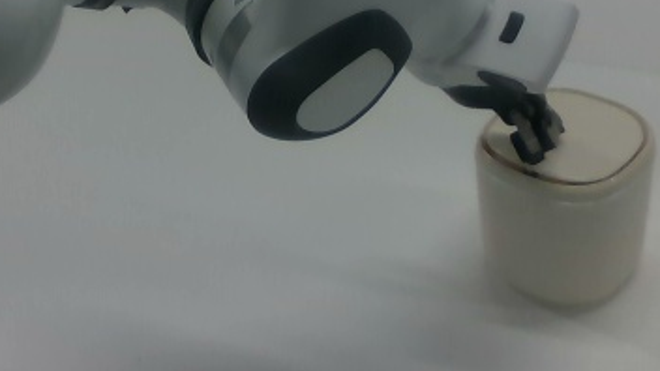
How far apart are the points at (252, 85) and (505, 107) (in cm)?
21.9
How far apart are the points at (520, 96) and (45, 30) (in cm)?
37.6
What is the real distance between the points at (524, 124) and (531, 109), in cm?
1.3
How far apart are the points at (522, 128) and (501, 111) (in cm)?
2.4
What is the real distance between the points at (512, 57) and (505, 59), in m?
0.005
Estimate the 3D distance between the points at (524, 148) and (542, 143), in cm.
1.5
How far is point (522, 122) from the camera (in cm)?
82.9
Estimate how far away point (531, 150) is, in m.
0.83
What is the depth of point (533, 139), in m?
0.83
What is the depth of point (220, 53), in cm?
72.3
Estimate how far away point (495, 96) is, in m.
0.80
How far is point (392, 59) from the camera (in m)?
0.70
